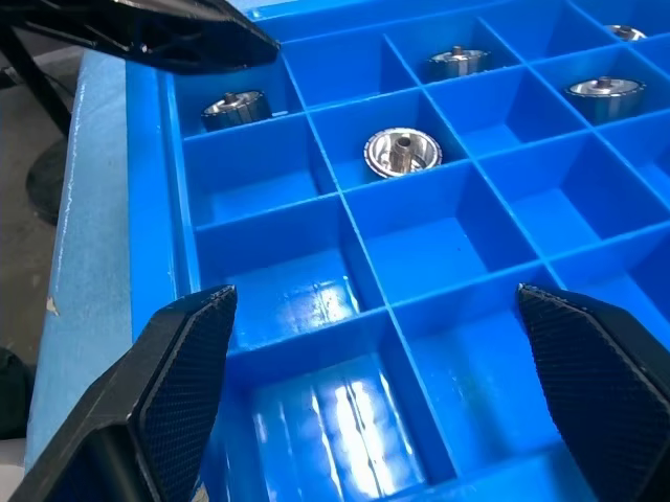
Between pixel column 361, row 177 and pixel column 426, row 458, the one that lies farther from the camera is pixel column 361, row 177.
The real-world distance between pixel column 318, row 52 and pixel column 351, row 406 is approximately 16.2 centimetres.
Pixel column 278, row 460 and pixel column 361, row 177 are 12.4 centimetres apart.
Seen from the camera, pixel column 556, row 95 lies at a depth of 17.7 centimetres.
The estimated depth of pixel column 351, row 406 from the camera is 13.9 centimetres.
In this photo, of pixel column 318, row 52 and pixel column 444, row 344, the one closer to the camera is pixel column 444, row 344.
